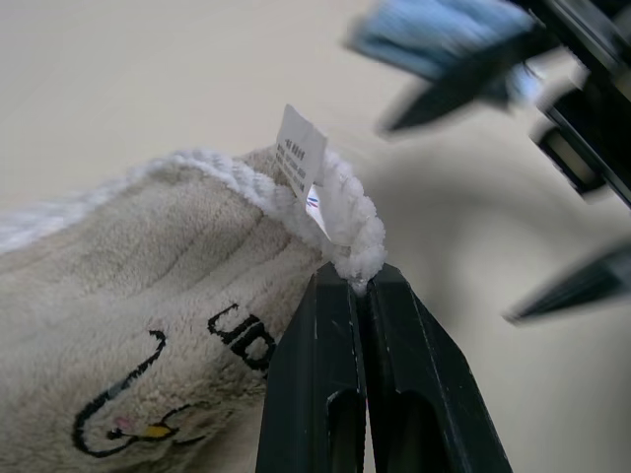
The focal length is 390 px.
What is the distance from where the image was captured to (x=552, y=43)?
138mm

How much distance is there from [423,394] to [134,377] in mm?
69

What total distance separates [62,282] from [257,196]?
69 millimetres

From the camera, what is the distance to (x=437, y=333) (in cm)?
7.0

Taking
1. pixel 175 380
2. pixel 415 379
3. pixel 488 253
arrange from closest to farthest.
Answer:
pixel 415 379, pixel 175 380, pixel 488 253

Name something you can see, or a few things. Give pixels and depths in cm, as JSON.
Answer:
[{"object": "small care tag", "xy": [299, 152], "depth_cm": 11.0}]

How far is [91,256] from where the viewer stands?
13.0 centimetres

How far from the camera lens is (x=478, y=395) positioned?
0.061 m

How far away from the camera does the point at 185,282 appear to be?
118 mm

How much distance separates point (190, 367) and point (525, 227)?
0.222 m

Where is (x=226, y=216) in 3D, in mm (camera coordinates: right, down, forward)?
(-29, -7, 129)

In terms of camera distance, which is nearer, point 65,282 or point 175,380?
point 175,380

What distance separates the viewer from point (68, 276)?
5.00 inches

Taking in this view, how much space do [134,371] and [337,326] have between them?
2.20 inches

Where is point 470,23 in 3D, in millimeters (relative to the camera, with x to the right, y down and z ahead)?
(141, -195, 348)

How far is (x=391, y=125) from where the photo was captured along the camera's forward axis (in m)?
0.137

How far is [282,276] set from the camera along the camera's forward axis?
110mm

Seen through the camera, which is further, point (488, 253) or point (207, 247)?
point (488, 253)
